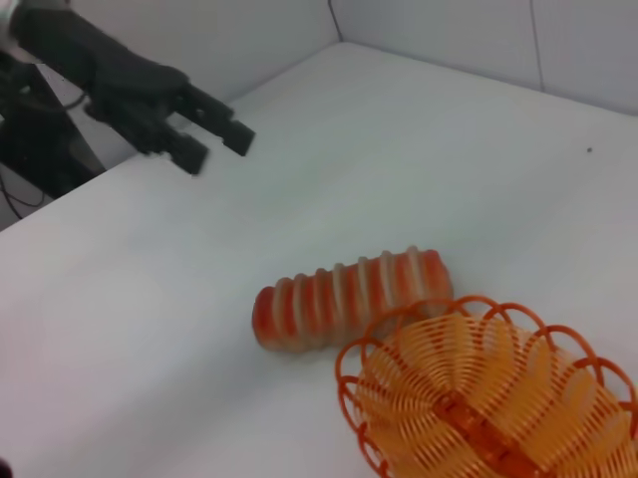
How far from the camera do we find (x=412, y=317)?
0.40 meters

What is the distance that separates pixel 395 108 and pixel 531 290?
0.34m

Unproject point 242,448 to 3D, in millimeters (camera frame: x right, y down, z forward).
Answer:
(-53, 134, 390)

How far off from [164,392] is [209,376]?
37mm

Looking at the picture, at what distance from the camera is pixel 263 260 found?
54.7cm

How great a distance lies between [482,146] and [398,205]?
102 millimetres

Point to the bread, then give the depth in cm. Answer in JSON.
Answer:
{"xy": [349, 297], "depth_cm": 41.8}

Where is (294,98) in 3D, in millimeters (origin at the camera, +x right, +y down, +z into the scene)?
(-42, -194, 823)

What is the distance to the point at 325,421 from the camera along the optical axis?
1.257 ft

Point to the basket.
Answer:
[488,399]

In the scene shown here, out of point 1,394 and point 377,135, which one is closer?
point 1,394

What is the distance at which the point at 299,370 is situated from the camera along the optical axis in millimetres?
426

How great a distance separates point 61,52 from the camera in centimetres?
38.6

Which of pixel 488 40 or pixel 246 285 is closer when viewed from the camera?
pixel 246 285

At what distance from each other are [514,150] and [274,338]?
27.9 centimetres

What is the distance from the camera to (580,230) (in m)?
0.43

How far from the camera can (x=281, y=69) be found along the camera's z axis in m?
0.91

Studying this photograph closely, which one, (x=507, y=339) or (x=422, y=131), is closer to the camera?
(x=507, y=339)

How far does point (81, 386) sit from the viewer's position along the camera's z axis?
0.50 meters
